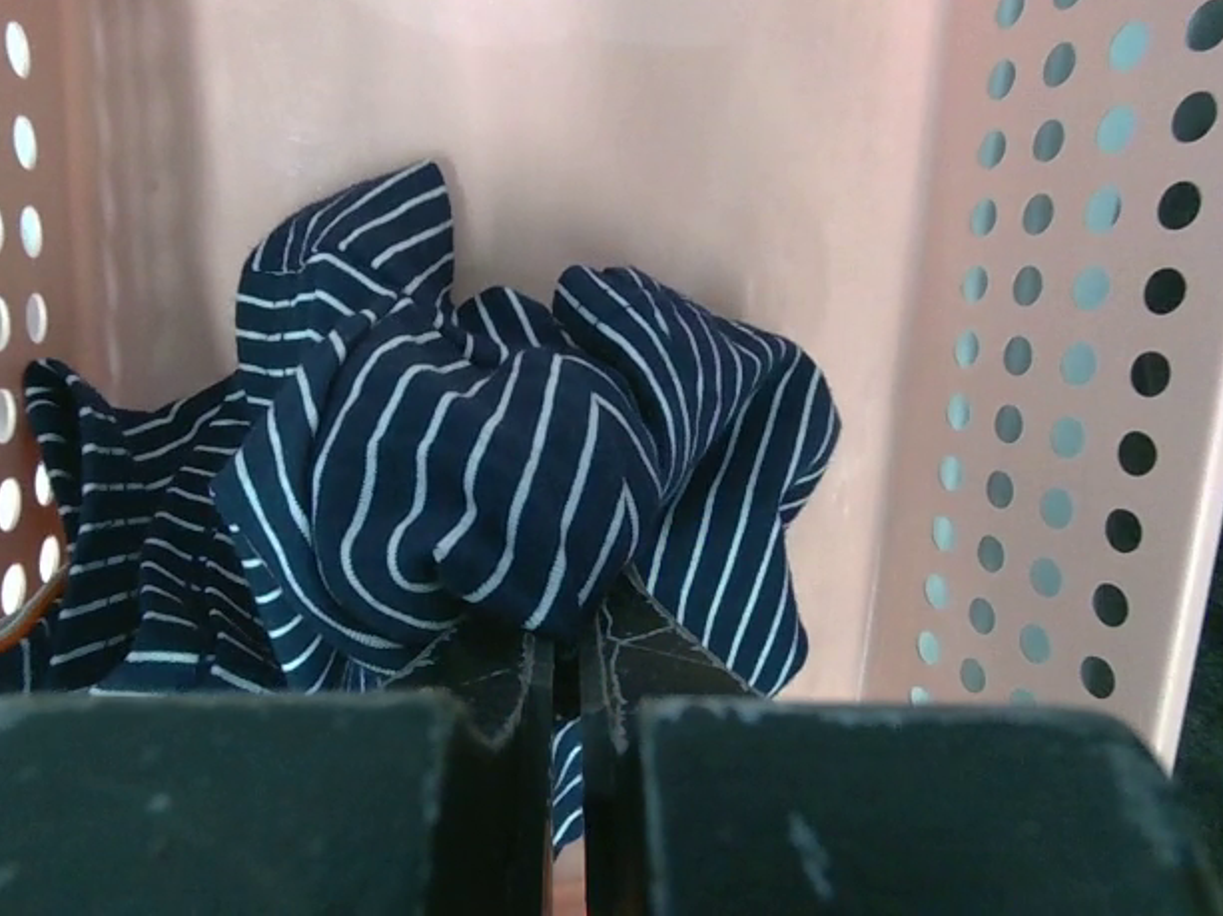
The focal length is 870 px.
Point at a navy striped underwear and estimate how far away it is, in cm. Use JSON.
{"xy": [443, 456], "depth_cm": 12.3}
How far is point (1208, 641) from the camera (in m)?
0.189
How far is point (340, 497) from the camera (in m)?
0.125
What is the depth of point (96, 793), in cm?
3.2
